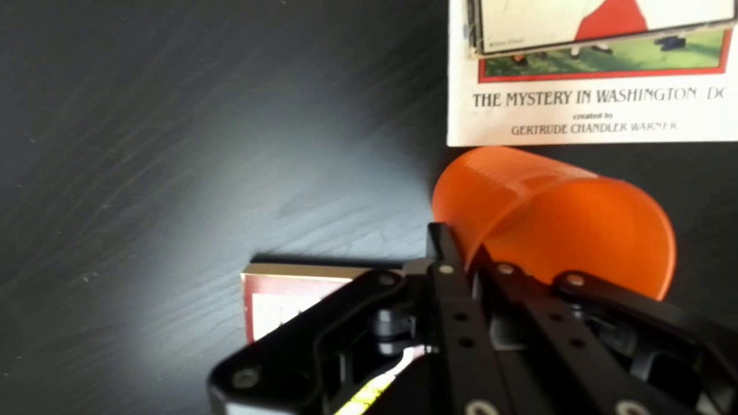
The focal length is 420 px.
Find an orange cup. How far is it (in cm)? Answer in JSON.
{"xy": [562, 219], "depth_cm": 21.1}
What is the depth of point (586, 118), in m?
0.21
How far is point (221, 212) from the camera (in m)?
0.24
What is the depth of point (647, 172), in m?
0.22
